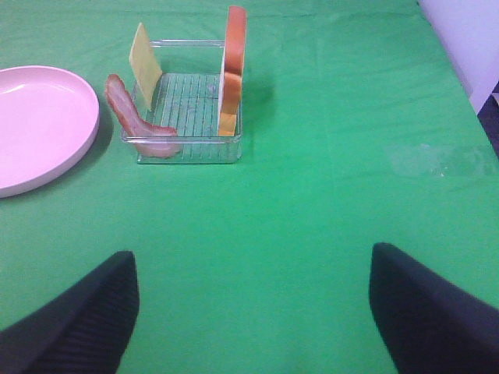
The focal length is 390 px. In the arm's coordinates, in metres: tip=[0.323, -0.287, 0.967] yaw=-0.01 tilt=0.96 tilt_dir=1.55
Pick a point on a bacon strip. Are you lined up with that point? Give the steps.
Bacon strip: pixel (118, 97)
Where the gripper would land if lowered vertically: below the image
Error right in the image: about -0.132 m
Error up in the image: about 0.264 m
Image right, in the arm's axes = (cos(yaw), sin(yaw)) = (cos(-0.01), sin(-0.01)) = (1.000, -0.010)
Image up, in the arm's axes = (-sin(yaw), cos(yaw)) = (0.010, 1.000)
Move = error right * image right + error up * image up = -0.132 * (1.000, -0.010) + 0.264 * (0.010, 1.000) = (-0.129, 0.265) m
Goal = tip + move = (0.323, -0.287) + (-0.129, 0.265) = (0.194, -0.022) m
Distance to move = sqrt((-0.129)^2 + 0.265^2) = 0.295 m
Lined up (within 0.02 m)? 0.295 >= 0.02, so no
